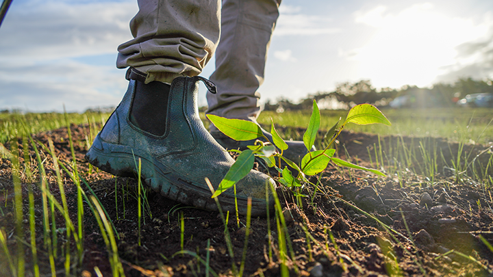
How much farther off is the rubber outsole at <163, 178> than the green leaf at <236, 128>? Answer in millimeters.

65

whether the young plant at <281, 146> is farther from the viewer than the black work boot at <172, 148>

no

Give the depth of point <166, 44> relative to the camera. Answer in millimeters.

489

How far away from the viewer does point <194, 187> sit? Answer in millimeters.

468

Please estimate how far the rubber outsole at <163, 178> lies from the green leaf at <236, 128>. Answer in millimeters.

150

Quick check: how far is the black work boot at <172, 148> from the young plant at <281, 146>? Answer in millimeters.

178

